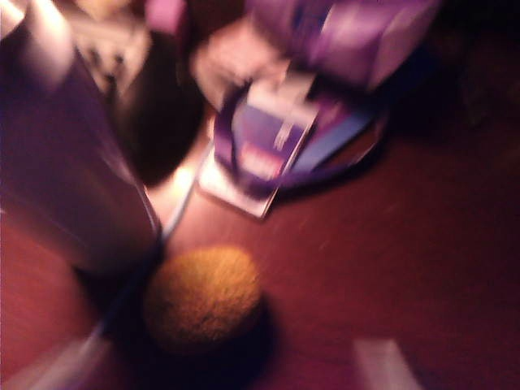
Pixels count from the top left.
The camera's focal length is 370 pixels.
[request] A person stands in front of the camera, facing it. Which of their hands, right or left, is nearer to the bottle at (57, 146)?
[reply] Right
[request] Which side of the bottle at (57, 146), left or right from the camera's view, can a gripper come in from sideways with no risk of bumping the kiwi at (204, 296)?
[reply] Left
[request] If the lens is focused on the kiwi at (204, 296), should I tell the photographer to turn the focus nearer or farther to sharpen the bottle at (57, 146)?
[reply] Nearer
